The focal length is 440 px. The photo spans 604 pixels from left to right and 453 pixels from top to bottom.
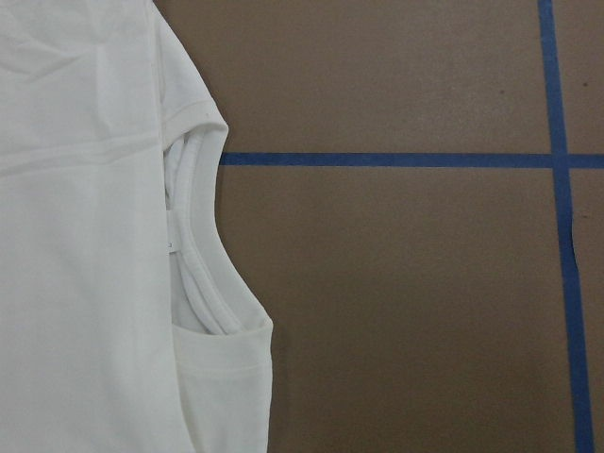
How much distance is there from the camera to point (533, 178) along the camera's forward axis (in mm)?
283

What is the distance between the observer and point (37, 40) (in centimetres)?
36.9

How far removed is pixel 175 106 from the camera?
1.078 feet

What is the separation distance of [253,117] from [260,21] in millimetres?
86

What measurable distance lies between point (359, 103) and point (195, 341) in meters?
0.198

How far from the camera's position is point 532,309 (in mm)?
262

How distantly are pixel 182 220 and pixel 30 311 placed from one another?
4.69 inches

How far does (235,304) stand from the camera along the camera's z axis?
11.16 inches

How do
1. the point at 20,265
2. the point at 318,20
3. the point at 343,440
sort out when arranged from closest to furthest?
the point at 343,440 → the point at 20,265 → the point at 318,20

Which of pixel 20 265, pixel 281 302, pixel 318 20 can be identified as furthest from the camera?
pixel 318 20

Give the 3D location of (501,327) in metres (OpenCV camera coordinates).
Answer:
(0.119, 0.062, 0.261)

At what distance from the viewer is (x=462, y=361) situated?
0.258 meters

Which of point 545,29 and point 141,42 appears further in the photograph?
point 141,42

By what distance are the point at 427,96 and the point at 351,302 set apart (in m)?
0.155

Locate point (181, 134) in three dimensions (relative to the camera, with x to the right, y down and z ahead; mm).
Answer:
(-89, -67, 320)

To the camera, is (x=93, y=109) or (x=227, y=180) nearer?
(x=227, y=180)

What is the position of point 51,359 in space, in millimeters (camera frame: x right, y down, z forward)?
(-163, 87, 281)

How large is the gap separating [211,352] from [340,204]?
0.126 metres

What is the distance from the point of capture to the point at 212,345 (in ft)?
0.894

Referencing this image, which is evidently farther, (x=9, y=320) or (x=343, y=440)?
(x=9, y=320)

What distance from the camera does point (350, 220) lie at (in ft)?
0.956

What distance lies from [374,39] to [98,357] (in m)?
0.293

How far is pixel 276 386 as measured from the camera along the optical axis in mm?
268
